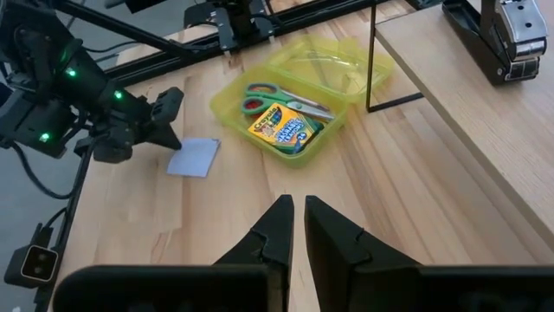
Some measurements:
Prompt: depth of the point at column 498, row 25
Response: ~9.3 inches

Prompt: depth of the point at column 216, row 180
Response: ~17.5 inches

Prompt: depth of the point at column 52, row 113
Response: ~13.0 inches

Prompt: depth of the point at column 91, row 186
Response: ~19.8 inches

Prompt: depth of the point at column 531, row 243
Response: ~12.2 inches

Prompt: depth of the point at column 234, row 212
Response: ~15.8 inches

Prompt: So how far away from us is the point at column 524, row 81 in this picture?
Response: ~9.8 inches

